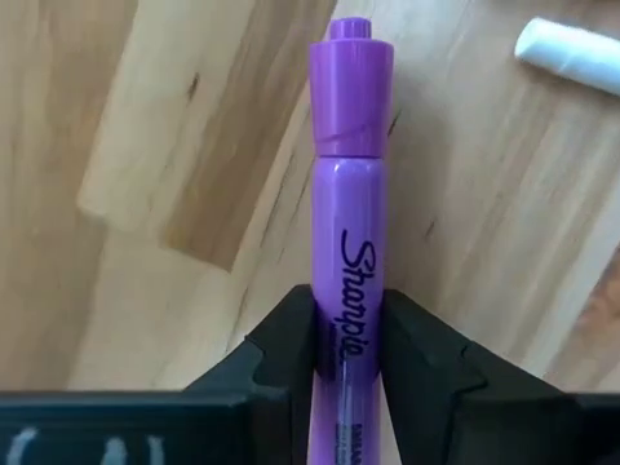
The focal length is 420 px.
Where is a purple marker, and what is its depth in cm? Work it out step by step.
Pixel: (348, 221)
Endpoints: (313, 241), (384, 241)
Span in pixels = 384 - 313 = 71 px
Physical span ~ 1.5 cm
Depth = focal length * physical span / span in pixels = 420 * 1.5 / 71 = 8.9 cm
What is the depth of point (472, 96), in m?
0.088
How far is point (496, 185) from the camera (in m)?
0.091
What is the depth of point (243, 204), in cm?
9.7
